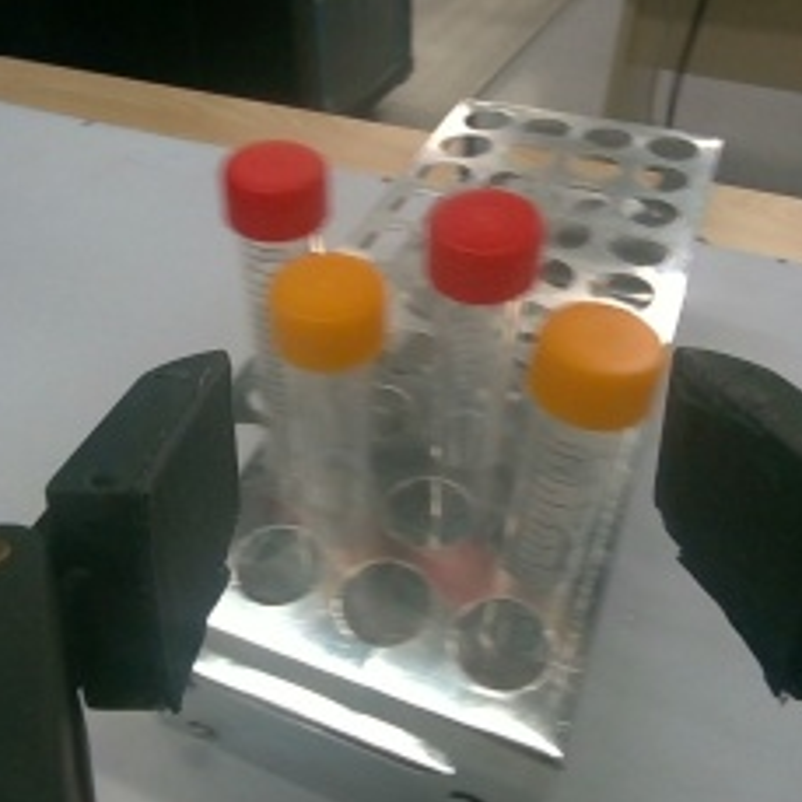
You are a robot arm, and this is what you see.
Is the breadth of the orange cap at (600,351) smaller than 4 cm?
yes
What is the depth value of the red cap at (274,176), in cm?
14.3 cm
Judging by the image, how wide do you think the red cap at (274,176) is, in cm?
1.9 cm
